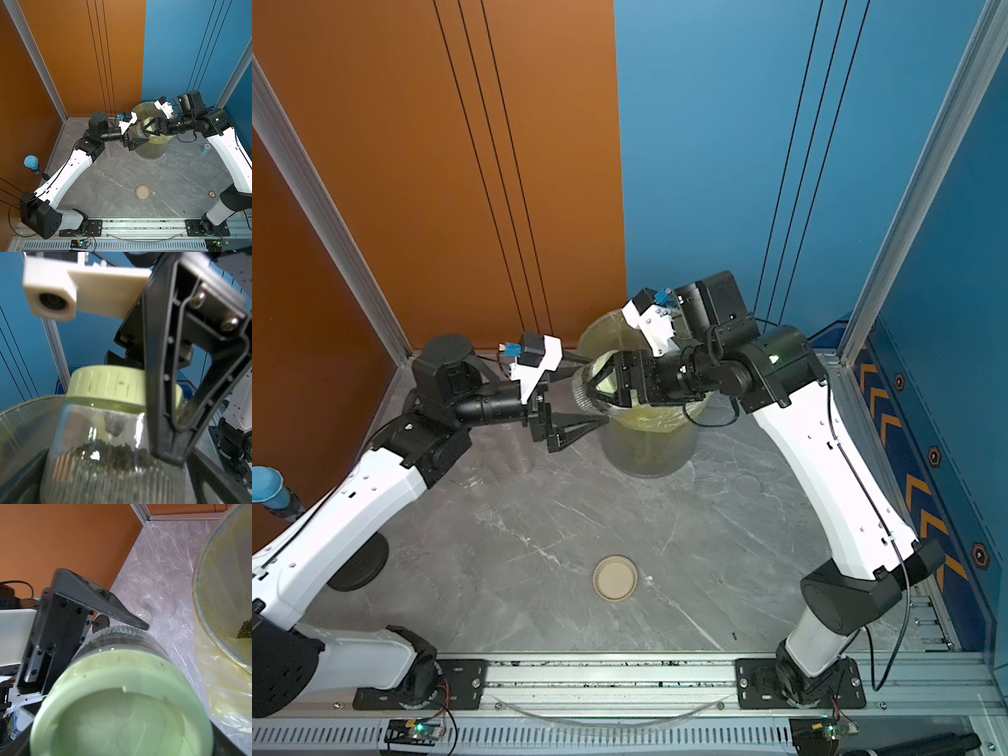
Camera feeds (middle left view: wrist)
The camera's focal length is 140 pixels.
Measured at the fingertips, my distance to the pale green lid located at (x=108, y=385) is 54 millimetres.
